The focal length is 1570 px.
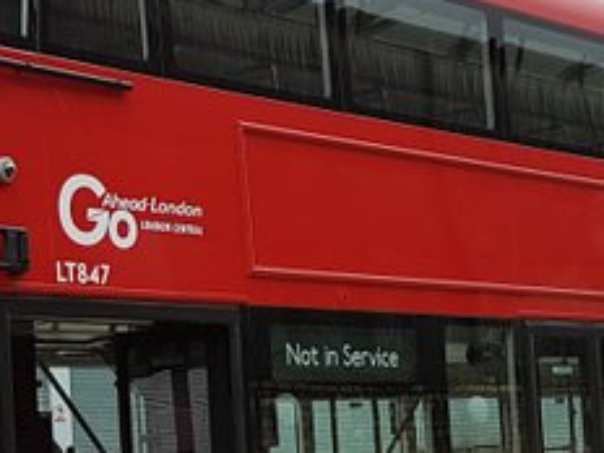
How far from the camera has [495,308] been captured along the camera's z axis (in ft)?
26.8

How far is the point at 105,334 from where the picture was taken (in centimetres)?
689

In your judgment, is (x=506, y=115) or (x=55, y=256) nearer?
(x=55, y=256)

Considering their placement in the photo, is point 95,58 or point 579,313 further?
point 579,313

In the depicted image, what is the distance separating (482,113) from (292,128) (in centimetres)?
156

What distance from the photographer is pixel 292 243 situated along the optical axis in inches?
276

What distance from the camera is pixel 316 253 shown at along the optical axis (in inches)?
281

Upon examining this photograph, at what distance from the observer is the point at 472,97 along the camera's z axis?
27.2 feet

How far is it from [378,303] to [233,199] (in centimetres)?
106

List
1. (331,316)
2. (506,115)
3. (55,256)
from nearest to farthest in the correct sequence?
1. (55,256)
2. (331,316)
3. (506,115)

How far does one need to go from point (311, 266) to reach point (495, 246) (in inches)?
59.3

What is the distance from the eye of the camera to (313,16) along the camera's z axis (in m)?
7.45

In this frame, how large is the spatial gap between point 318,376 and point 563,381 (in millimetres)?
2042

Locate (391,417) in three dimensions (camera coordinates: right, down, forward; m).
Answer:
(0.42, 0.90, 7.43)

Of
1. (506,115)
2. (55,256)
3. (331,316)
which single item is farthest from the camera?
(506,115)

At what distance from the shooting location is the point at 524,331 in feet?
27.4

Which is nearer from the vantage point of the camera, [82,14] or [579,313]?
[82,14]

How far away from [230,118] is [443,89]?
5.45ft

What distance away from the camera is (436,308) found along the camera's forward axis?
7.76 metres

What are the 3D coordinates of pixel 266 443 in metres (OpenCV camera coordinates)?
(-0.15, 0.94, 6.76)

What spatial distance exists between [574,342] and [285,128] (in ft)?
8.20

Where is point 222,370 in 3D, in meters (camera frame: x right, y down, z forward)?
(-0.34, 0.61, 6.64)

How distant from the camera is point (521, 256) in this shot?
841 cm
